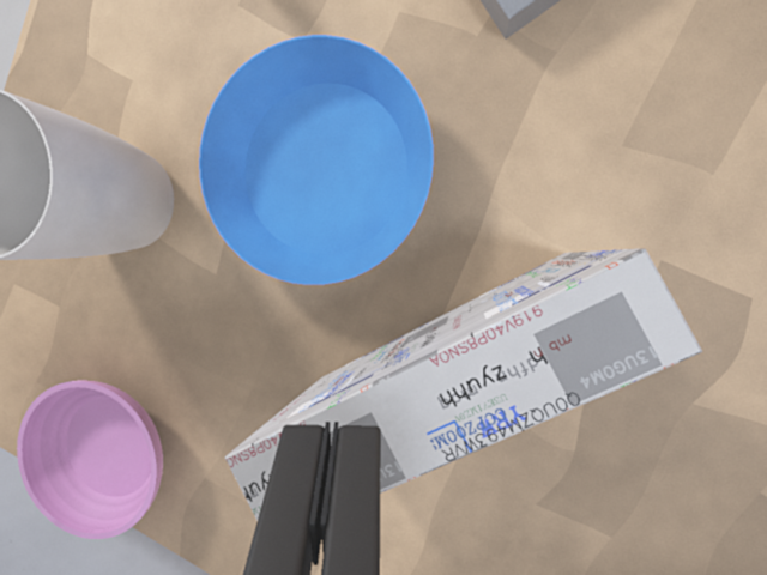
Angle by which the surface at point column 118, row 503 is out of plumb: 49°
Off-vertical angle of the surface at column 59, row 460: 48°
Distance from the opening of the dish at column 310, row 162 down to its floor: 22 millimetres
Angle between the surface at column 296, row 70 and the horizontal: 55°
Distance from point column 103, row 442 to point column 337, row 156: 245 millimetres
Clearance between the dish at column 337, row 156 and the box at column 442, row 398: 42 millimetres
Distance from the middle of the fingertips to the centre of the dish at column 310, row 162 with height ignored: 107 millimetres
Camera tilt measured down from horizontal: 79°
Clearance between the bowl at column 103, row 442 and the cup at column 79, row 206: 79 millimetres
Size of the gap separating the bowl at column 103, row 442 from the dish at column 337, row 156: 117 millimetres
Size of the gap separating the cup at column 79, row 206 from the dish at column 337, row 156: 32 millimetres
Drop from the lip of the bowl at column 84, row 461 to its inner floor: 20 millimetres
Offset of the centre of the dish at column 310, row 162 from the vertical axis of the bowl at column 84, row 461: 233 millimetres
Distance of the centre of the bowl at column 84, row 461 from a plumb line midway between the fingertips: 222 millimetres
